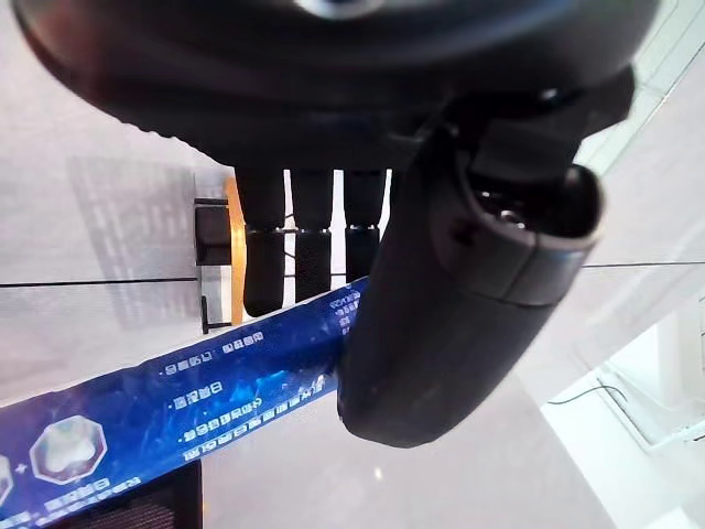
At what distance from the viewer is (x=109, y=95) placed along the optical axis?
0.048m

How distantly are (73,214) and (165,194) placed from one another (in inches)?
4.02

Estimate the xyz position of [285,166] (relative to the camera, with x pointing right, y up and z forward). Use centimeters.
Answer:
(-1.6, 2.6, 7.9)

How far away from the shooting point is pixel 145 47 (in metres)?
0.041

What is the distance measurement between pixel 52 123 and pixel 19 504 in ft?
1.235

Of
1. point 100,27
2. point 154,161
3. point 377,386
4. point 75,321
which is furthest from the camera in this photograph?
point 75,321

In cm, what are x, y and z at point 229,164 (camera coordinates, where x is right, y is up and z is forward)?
(-3.0, 2.6, 7.9)

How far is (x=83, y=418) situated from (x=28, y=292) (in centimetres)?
48.8

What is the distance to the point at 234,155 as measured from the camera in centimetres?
6.9

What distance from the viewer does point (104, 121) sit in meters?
0.324

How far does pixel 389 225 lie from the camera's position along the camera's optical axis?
2.51 inches

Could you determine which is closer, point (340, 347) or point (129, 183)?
point (340, 347)

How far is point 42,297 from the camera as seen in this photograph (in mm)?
426

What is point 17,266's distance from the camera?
0.390 metres

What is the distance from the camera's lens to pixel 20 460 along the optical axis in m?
0.073

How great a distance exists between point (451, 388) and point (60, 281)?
532 millimetres

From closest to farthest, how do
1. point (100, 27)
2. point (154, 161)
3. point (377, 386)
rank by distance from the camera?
point (100, 27), point (377, 386), point (154, 161)

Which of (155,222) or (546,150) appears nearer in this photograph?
(546,150)

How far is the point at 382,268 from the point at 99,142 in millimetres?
400

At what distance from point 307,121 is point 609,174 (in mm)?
660

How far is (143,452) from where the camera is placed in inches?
3.32

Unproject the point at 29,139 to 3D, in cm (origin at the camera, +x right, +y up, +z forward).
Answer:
(-31.6, 13.0, 31.4)

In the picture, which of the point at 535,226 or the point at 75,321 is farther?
the point at 75,321
